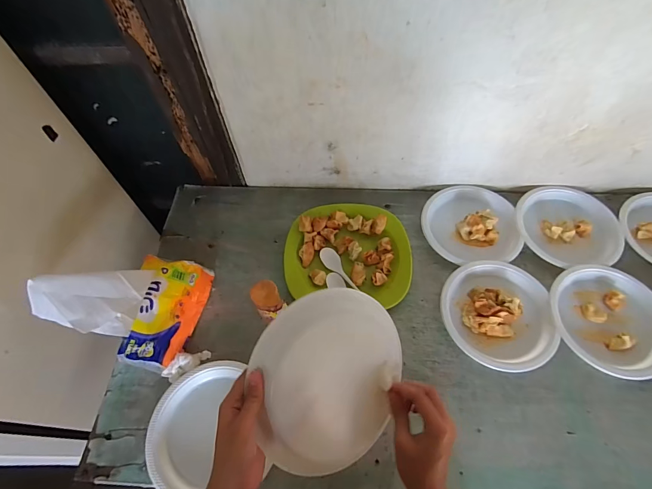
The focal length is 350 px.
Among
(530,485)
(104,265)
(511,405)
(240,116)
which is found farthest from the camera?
(104,265)

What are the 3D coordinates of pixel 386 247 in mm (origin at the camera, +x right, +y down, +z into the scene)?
(124, 7, 722)

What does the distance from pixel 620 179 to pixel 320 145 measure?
0.649 m

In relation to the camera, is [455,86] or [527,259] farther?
[527,259]

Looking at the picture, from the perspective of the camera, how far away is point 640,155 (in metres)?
0.697

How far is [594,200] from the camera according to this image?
0.773 m

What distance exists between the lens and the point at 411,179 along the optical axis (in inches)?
31.20

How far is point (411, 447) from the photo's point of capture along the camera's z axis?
37.1cm

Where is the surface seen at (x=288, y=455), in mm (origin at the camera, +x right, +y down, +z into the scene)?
(-41, 226, 377)

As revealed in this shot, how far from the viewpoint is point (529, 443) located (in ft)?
1.814

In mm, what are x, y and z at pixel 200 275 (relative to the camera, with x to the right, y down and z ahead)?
(-235, 58, 662)

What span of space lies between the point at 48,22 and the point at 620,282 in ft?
3.576

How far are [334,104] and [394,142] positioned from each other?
147mm

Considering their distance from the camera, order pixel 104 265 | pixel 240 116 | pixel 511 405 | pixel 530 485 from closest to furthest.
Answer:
pixel 530 485
pixel 511 405
pixel 240 116
pixel 104 265

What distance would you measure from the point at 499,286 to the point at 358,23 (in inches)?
20.56

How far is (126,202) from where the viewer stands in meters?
0.789

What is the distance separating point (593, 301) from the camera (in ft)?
2.175

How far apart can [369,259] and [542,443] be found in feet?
1.341

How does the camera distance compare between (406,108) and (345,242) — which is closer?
(406,108)

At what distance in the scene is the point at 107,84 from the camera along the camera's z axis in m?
0.670

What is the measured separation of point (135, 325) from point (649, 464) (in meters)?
0.822

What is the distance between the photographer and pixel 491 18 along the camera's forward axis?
0.486 metres

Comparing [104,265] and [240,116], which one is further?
[104,265]
